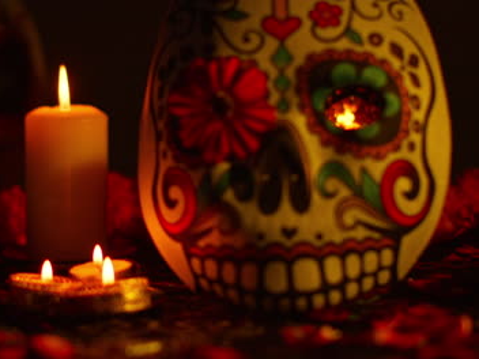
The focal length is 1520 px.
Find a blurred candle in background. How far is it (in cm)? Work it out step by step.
Position in the image: (65, 177)
Endpoints: (63, 260), (64, 67)
Span in the image = sqrt((64 - 63)**2 + (260 - 67)**2) = 193 px
True span ~ 10.8 cm
Depth = focal length * true span / span in the image = 1520 * 10.8 / 193 = 85.1 cm
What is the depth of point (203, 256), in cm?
75.3
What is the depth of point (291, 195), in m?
0.729
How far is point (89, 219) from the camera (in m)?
0.853
